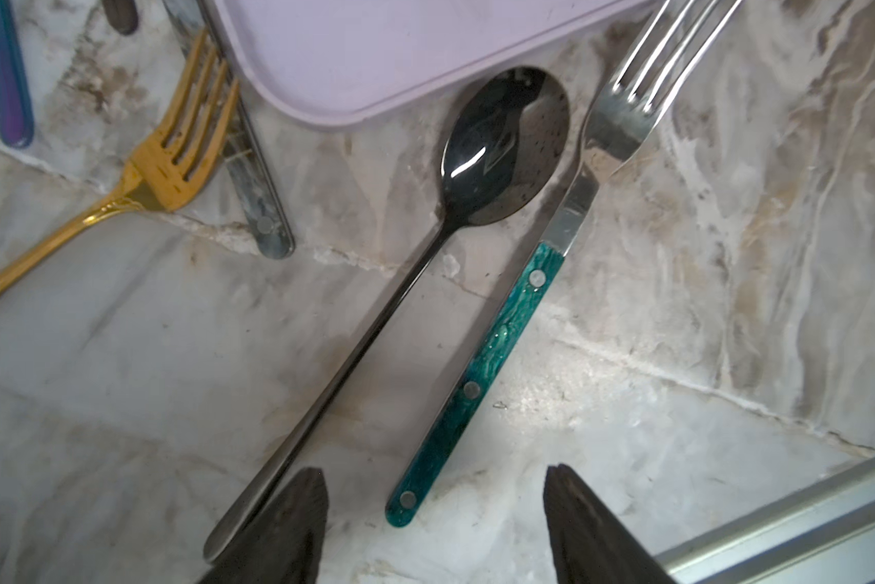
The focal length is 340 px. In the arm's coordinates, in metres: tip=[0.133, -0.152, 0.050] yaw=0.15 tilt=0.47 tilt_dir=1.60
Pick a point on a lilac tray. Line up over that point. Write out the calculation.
Lilac tray: pixel (405, 27)
Where the gripper would land: (432, 430)
Gap right in the picture: about -0.010 m
Gap up in the picture: about 0.144 m
Picture right, in the arm's axes = (cos(yaw), sin(yaw)) = (cos(0.15), sin(0.15)) = (0.989, 0.149)
Picture up, in the arm's axes = (-sin(yaw), cos(yaw)) = (-0.149, 0.989)
Move = gap right * picture right + gap up * picture up = -0.010 * (0.989, 0.149) + 0.144 * (-0.149, 0.989) = (-0.031, 0.141) m
Goal = tip + move = (0.133, -0.152) + (-0.031, 0.141) = (0.102, -0.011) m
Distance to move = sqrt((-0.031)^2 + 0.141^2) = 0.144 m
Lined up already (within 0.02 m)? 0.144 >= 0.02, so no
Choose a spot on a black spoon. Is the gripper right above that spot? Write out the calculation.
Black spoon: pixel (507, 144)
Where the gripper would land: (432, 430)
Gap right in the picture: about 0.027 m
Gap up in the picture: about 0.099 m
Picture right, in the arm's axes = (cos(yaw), sin(yaw)) = (cos(0.15), sin(0.15)) = (0.989, 0.149)
Picture up, in the arm's axes = (-sin(yaw), cos(yaw)) = (-0.149, 0.989)
Move = gap right * picture right + gap up * picture up = 0.027 * (0.989, 0.149) + 0.099 * (-0.149, 0.989) = (0.012, 0.102) m
Goal = tip + move = (0.133, -0.152) + (0.012, 0.102) = (0.145, -0.050) m
Distance to move = sqrt(0.012^2 + 0.102^2) = 0.103 m
Lined up (within 0.02 m)? 0.103 >= 0.02, so no
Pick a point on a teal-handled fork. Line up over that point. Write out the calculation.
Teal-handled fork: pixel (570, 219)
Where the gripper would land: (432, 430)
Gap right in the picture: about 0.054 m
Gap up in the picture: about 0.075 m
Picture right, in the arm's axes = (cos(yaw), sin(yaw)) = (cos(0.15), sin(0.15)) = (0.989, 0.149)
Picture up, in the arm's axes = (-sin(yaw), cos(yaw)) = (-0.149, 0.989)
Move = gap right * picture right + gap up * picture up = 0.054 * (0.989, 0.149) + 0.075 * (-0.149, 0.989) = (0.042, 0.082) m
Goal = tip + move = (0.133, -0.152) + (0.042, 0.082) = (0.175, -0.070) m
Distance to move = sqrt(0.042^2 + 0.082^2) = 0.092 m
Lined up already (within 0.02 m)? 0.092 >= 0.02, so no
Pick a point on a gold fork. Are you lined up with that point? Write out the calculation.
Gold fork: pixel (164, 166)
Where the gripper would land: (432, 430)
Gap right in the picture: about -0.100 m
Gap up in the picture: about 0.094 m
Picture right, in the arm's axes = (cos(yaw), sin(yaw)) = (cos(0.15), sin(0.15)) = (0.989, 0.149)
Picture up, in the arm's axes = (-sin(yaw), cos(yaw)) = (-0.149, 0.989)
Move = gap right * picture right + gap up * picture up = -0.100 * (0.989, 0.149) + 0.094 * (-0.149, 0.989) = (-0.113, 0.078) m
Goal = tip + move = (0.133, -0.152) + (-0.113, 0.078) = (0.020, -0.074) m
Distance to move = sqrt((-0.113)^2 + 0.078^2) = 0.137 m
Lined up (within 0.02 m)? 0.137 >= 0.02, so no
